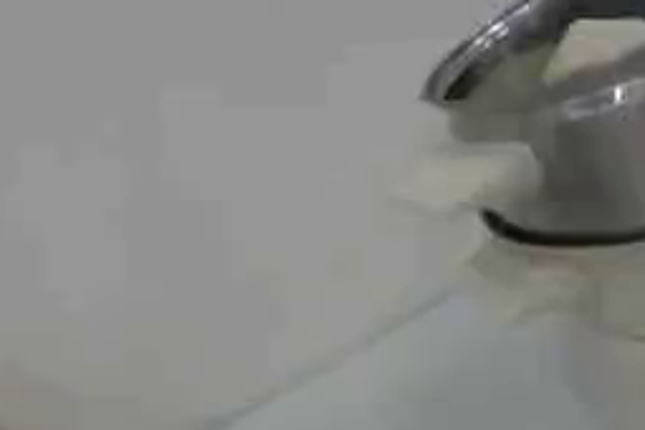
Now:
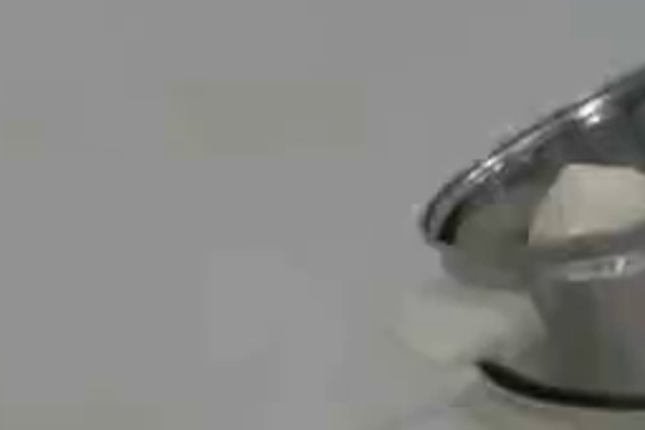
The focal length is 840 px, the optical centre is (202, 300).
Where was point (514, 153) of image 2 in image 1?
[520, 17]
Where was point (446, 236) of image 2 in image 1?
[451, 97]
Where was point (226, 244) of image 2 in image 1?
[244, 137]
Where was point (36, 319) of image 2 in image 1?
[64, 226]
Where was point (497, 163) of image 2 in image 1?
[502, 28]
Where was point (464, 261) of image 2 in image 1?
[467, 119]
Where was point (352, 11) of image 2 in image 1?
out of view
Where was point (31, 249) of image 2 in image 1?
[53, 157]
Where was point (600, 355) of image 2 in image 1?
[601, 191]
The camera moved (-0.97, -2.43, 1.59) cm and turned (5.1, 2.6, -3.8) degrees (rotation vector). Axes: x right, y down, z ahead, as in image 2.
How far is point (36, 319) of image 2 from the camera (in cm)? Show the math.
Match in image 1: (64, 226)
Lens distortion: small
Without the rotation = (64, 226) rotated by (-5.1, -2.6, 3.8) degrees = (28, 290)
Disparity in y = 290 - 319 = -29 px
Pixels from centre = 290 - 300 = -10 px
Depth = (focal length * move down - pixels from centre * move ahead) / disparity = (840 * (-2.43) - (-10) * 1.59) / (-29) = (-2041.2 - (-15.9)) / (-29) = -2025.3 / (-29) = 69.8 cm
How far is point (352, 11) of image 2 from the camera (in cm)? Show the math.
Match in image 1: out of view, so can't triangulate
Depth by eye ~ 65.5 cm
